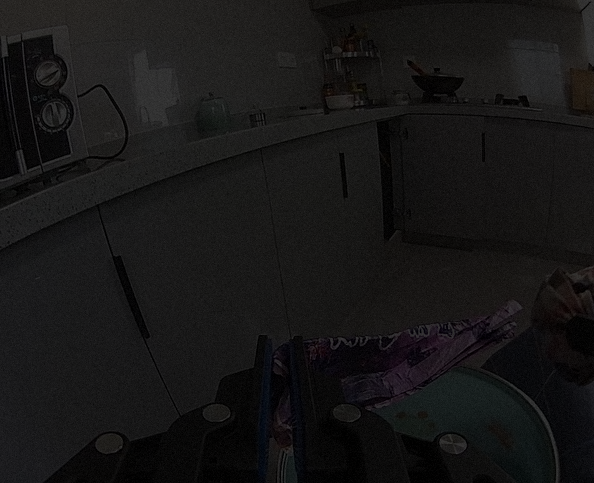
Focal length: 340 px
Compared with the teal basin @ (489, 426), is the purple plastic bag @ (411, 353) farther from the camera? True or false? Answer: False
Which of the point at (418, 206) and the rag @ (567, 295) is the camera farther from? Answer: The point at (418, 206)
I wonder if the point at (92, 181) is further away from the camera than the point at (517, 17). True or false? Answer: False
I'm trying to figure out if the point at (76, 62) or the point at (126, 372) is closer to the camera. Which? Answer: The point at (126, 372)
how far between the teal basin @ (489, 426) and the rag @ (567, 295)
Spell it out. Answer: Nineteen centimetres
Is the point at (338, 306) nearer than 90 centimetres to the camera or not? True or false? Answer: False
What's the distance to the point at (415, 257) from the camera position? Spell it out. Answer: One hundred seventy-eight centimetres
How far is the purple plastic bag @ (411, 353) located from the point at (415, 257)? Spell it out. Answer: One hundred seventy centimetres
